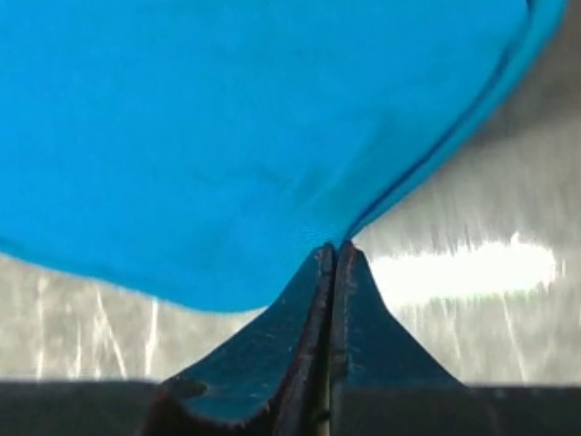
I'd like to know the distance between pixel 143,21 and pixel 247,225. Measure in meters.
Approx. 0.096 m.
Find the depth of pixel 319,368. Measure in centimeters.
Approx. 8.9 cm.
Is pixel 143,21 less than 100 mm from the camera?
No.
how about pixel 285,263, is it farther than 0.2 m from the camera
Yes.
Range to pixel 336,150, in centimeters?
Approx. 24.8 cm.
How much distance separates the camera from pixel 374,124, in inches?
Approx. 9.4 in.
